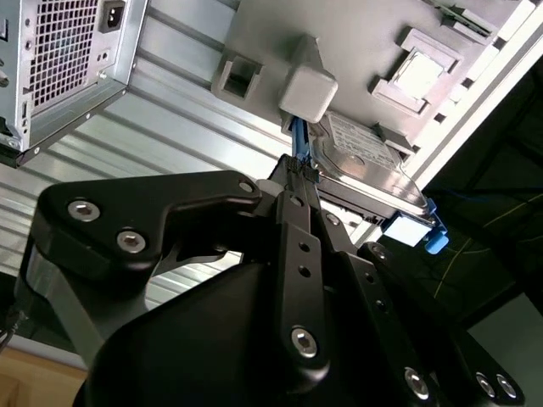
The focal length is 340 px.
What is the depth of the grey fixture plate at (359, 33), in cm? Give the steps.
Physical span ≈ 22.6 cm
Opposite edges: (226, 46), (464, 76)
Span in pixels = sqrt((464 - 226)^2 + (76 - 46)^2) = 240 px
Depth = focal length * physical span / span in pixels = 340 * 22.6 / 240 = 32.0 cm
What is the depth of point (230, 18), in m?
0.305
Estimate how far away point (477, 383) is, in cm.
7.8
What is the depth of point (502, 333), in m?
1.512
